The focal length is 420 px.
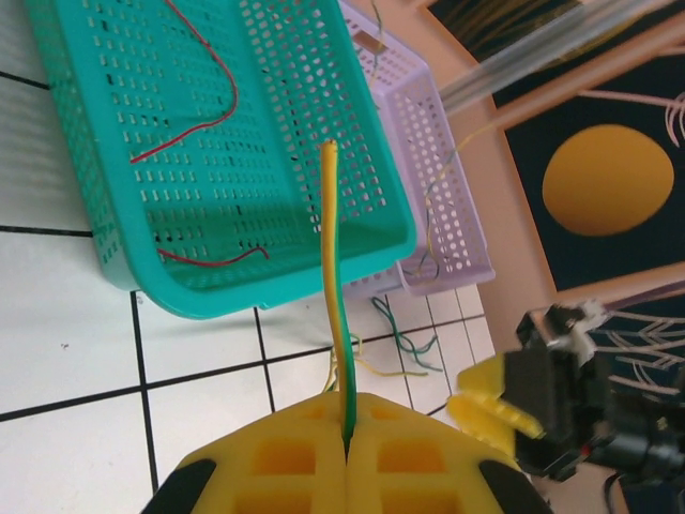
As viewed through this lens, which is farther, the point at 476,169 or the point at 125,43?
the point at 476,169

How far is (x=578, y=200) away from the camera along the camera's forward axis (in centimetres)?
69.8

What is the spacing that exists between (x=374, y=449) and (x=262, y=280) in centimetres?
16.7

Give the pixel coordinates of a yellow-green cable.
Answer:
(333, 268)

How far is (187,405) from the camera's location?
282 millimetres

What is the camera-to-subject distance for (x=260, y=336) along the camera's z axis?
346 mm

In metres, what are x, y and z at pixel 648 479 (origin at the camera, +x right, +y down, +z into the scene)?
(0.212, 0.152, 0.290)

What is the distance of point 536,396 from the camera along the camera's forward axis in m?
0.28

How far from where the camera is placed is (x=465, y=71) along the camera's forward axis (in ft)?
2.54

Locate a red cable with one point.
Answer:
(204, 125)

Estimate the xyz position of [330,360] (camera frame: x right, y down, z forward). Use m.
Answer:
(-0.010, 0.096, 0.401)

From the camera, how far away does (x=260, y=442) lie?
7.1 centimetres

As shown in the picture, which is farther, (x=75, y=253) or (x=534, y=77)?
(x=534, y=77)

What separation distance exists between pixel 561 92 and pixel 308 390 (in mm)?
667

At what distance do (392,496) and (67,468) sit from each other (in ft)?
0.78

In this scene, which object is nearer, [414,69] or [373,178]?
[373,178]

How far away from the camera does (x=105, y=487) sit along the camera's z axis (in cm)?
23.3

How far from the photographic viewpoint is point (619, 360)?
2.151 feet

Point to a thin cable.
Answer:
(428, 231)

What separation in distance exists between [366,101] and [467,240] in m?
0.29
